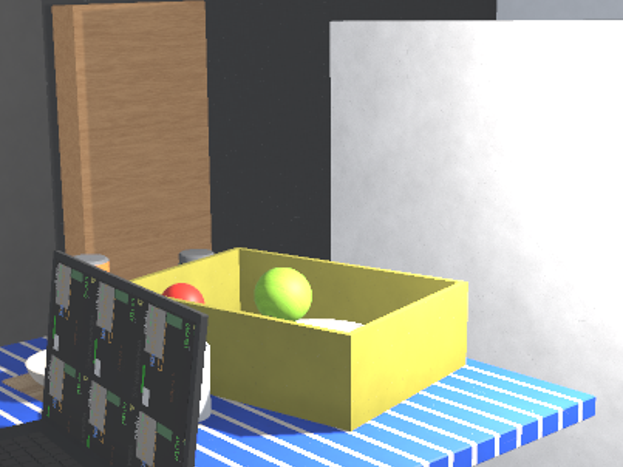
What's the camera's distance to the laptop at (70,458)? Use feet.
Answer:
4.0
Find the distance between pixel (461,25) and the camera. Use feet.
Answer:
6.0
Pick the nearer of pixel (371,300) and pixel (345,421).
Answer:
pixel (345,421)
how far away is pixel (388,246) from the camera in this shot
Use feet.
Answer:
6.6
Find the distance between pixel (388,246) and the laptop at (70,458). Use feet.
Answer:
3.0
I'd like the distance from the camera to pixel (47,384). Use feet.
Answer:
4.3
In this picture, how far from the camera is pixel (101,398)? Use feet.
Answer:
3.9
